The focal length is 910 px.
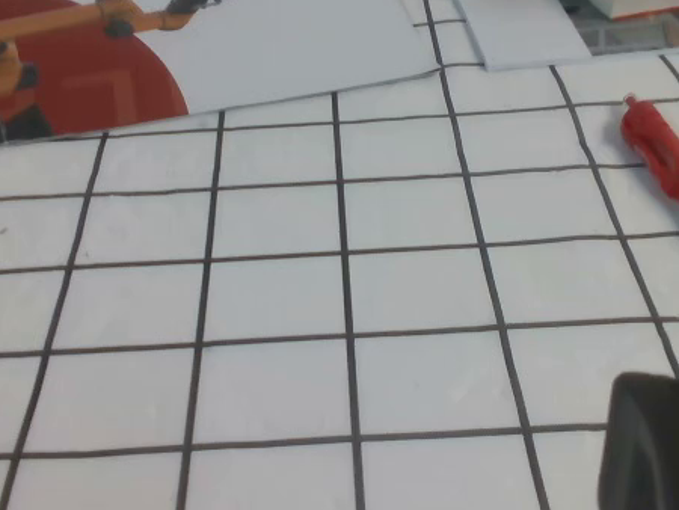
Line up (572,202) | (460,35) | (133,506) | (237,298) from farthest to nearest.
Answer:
(460,35)
(572,202)
(237,298)
(133,506)

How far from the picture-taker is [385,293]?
30.6 cm

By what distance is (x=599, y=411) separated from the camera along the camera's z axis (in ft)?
0.881

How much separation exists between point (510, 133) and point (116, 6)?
212mm

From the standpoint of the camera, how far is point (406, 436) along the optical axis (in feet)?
0.863

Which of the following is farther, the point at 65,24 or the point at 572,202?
the point at 65,24

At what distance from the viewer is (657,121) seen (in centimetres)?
35.4

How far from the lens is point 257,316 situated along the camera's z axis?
0.299 metres

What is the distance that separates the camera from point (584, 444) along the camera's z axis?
0.260 metres

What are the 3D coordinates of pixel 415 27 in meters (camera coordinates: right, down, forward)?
(0.036, -0.108, 0.434)

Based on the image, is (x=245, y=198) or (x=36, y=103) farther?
(x=36, y=103)

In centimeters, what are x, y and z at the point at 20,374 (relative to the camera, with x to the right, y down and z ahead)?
(-9.9, 3.7, 28.3)

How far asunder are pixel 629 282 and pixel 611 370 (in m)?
0.040

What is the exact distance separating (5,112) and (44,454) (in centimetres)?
18.3

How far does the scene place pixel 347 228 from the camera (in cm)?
33.0

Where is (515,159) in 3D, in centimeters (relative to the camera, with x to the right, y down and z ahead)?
(6.8, -3.7, 35.7)

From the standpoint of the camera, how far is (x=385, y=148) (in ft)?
1.196

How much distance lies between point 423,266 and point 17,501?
0.147 meters

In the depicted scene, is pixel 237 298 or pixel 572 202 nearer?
pixel 237 298

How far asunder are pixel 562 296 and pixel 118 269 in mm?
151

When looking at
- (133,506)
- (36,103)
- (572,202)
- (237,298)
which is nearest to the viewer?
(133,506)

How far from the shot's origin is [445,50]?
0.419 metres

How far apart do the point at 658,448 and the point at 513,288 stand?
215mm
